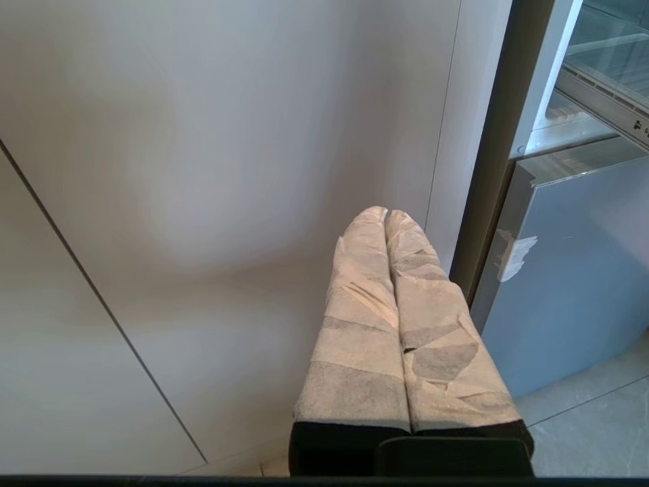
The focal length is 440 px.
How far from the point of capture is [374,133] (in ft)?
1.71

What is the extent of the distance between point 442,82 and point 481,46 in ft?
0.19

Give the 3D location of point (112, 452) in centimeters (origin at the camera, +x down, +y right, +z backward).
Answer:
(37.1, -37.6, -79.2)

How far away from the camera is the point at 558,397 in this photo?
3.838 ft

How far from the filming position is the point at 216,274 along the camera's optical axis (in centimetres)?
58.4

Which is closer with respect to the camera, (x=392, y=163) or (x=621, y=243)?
(x=392, y=163)

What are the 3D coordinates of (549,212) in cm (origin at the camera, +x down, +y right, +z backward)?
(-4.5, 32.0, -60.8)

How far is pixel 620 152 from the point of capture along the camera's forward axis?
612mm

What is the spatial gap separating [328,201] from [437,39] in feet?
0.74

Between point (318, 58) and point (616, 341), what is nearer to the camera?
point (318, 58)

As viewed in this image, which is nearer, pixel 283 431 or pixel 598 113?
pixel 598 113

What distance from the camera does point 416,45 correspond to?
46.4 cm

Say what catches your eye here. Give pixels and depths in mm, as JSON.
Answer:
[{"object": "white cabinet panel", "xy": [184, 168], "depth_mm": 468}]

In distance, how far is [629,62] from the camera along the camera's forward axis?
607mm

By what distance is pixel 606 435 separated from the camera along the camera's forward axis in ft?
3.58

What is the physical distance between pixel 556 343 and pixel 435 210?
22.04 inches

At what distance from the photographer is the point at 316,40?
425mm

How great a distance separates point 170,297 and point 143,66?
0.30m
